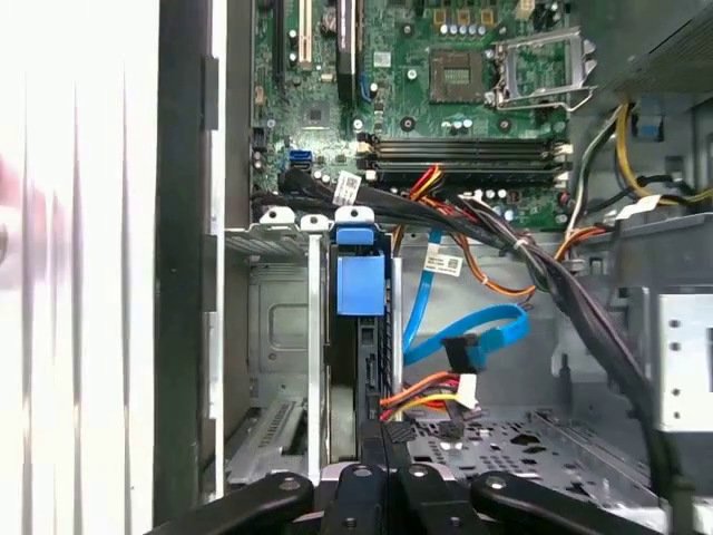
Who's farther from the camera here, point (x=539, y=439) or the disk near (x=359, y=284)?
A. point (x=539, y=439)
B. the disk near (x=359, y=284)

A

Range to point (x=484, y=224)?
A. 29 centimetres
B. 8 centimetres
C. 12 centimetres
D. 19 centimetres

A

What distance separates point (x=242, y=503) from the camera?
A. 7 centimetres
B. 10 centimetres

B

